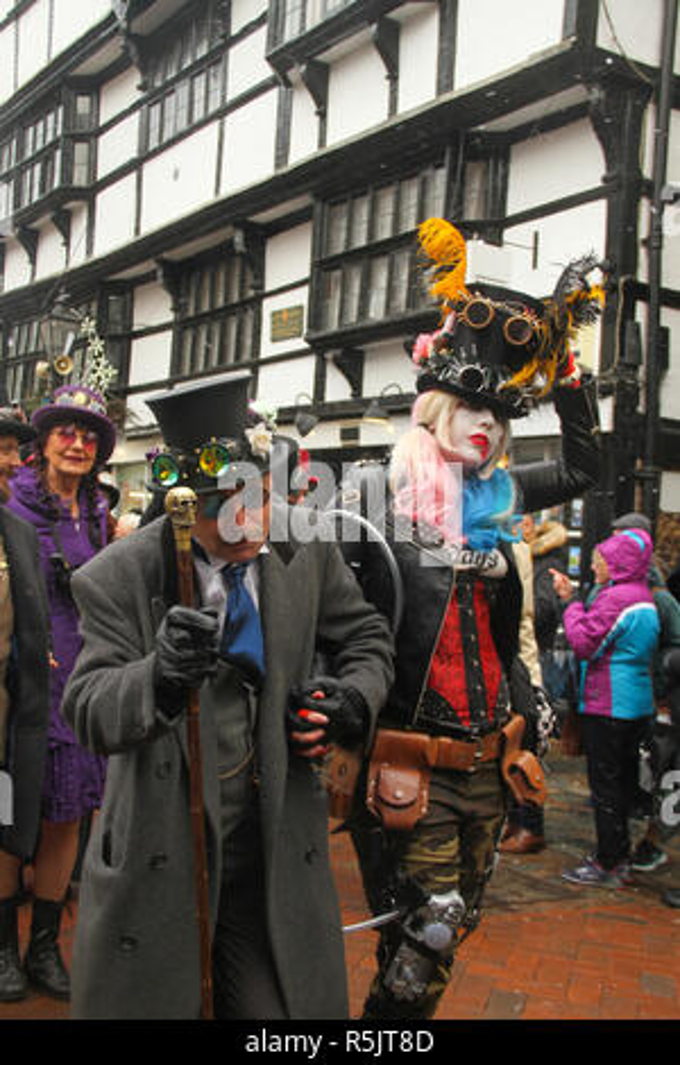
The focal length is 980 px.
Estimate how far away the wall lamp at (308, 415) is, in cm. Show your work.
Edges: (306, 393), (302, 438)
Actual size ≈ 27.3 cm
Size in pixels = √((306 − 302)² + (438 − 393)²) = 45 px
Distance from the camera = focal length × actual size ÷ size in pixels = 980 × 27.3 ÷ 45 = 594.5 cm
